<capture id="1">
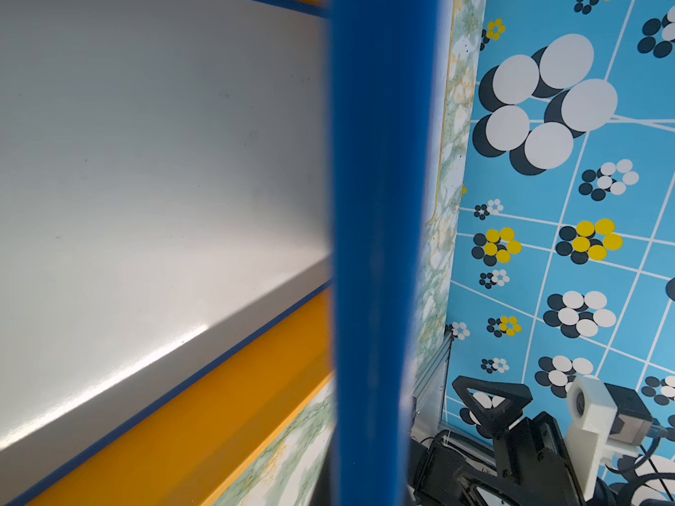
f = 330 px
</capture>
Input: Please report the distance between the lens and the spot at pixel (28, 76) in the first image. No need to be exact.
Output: 0.13 m
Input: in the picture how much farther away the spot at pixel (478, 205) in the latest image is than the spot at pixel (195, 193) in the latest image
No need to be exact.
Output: 0.49 m
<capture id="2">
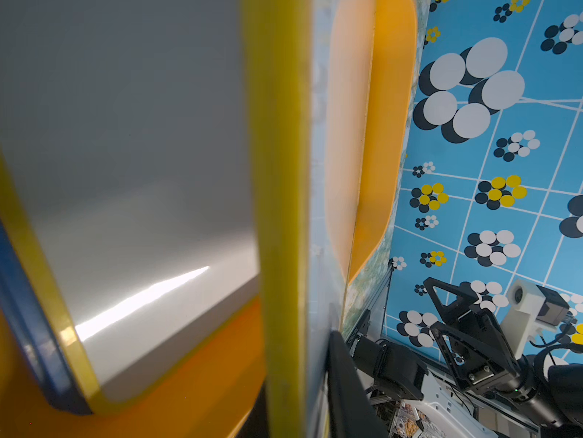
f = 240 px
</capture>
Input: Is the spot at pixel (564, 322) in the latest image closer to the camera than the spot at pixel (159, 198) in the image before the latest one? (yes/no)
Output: no
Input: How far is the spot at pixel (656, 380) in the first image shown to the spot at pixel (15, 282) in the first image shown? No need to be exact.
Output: 0.87 m
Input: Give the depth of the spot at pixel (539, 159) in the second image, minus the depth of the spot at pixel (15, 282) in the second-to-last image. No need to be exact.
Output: 0.38 m
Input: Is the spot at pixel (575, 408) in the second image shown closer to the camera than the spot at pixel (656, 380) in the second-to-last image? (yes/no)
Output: yes
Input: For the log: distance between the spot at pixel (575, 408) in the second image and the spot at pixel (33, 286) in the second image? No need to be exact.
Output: 0.49 m
